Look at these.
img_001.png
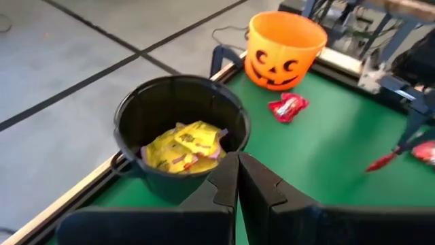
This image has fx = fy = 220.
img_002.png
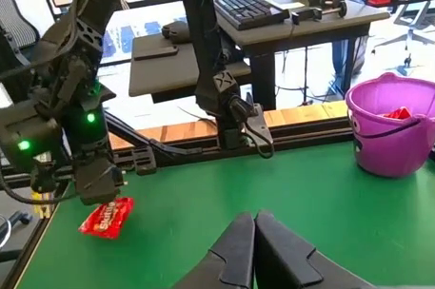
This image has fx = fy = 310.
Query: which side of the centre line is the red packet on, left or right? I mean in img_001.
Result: right
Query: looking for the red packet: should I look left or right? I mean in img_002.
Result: left
